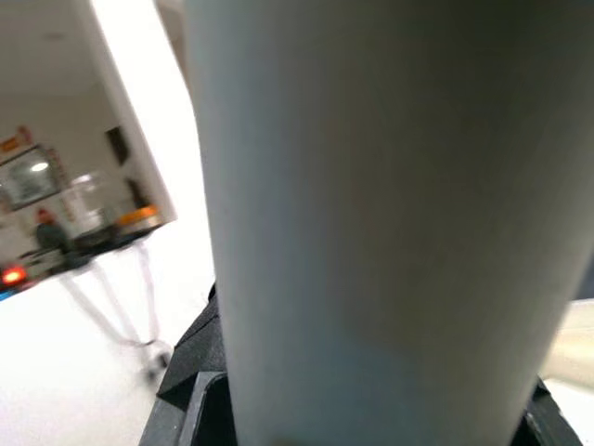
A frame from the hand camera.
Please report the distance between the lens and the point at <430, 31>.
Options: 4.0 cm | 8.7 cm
4.0 cm
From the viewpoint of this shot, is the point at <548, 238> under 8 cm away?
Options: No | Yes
Yes
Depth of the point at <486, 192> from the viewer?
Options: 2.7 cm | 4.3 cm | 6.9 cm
4.3 cm
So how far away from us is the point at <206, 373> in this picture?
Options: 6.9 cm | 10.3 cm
6.9 cm
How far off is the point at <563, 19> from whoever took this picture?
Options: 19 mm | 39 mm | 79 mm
39 mm
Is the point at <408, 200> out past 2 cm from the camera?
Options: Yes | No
Yes
